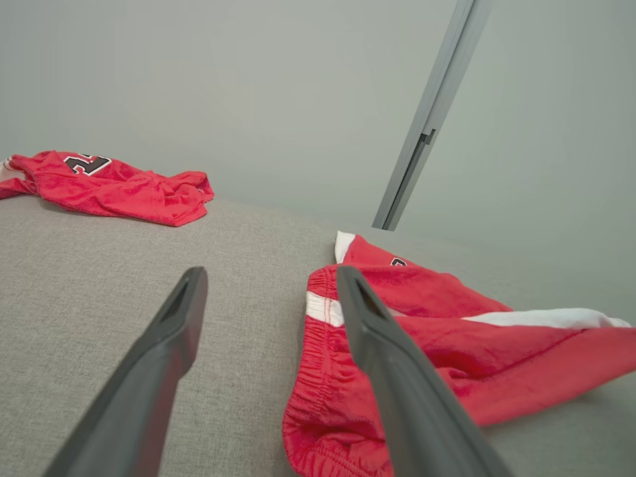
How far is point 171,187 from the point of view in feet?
1.448

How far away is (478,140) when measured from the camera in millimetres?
762

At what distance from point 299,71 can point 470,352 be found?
591 millimetres

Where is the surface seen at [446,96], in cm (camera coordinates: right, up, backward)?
(26.6, 29.8, -71.1)

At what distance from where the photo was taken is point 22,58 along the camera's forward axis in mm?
564

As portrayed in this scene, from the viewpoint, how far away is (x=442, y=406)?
0.063 m

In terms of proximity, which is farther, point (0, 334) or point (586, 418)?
point (586, 418)

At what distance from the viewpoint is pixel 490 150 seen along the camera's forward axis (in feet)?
2.535

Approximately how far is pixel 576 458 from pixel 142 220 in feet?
1.422

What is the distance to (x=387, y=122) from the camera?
713 millimetres

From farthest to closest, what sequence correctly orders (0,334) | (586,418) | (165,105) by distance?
1. (165,105)
2. (586,418)
3. (0,334)

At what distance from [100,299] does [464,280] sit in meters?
0.388

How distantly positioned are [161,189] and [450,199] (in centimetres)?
67.1

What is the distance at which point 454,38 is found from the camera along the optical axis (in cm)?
65.0

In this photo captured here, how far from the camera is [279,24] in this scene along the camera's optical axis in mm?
599

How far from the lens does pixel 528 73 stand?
2.281 ft

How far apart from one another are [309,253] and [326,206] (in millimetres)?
432

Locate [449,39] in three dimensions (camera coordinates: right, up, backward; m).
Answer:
(0.253, 0.386, -0.649)

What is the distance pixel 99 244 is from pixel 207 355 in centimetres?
17.5

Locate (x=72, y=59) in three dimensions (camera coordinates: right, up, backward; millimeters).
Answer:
(-488, 359, -578)

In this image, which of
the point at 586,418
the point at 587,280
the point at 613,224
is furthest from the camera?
the point at 613,224

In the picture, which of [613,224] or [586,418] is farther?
[613,224]
